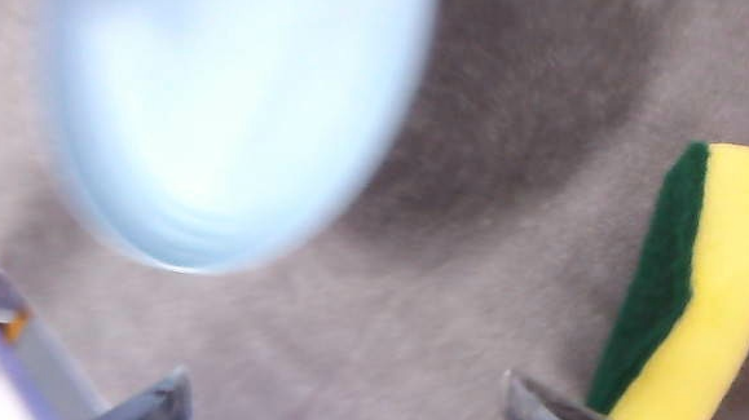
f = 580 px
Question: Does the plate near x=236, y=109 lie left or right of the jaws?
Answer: left

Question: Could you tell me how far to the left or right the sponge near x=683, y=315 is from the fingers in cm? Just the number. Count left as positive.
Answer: -10.3

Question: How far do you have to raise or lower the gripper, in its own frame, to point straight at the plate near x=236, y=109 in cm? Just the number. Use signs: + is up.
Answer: 4.9

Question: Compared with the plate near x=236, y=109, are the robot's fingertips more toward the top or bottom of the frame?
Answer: bottom

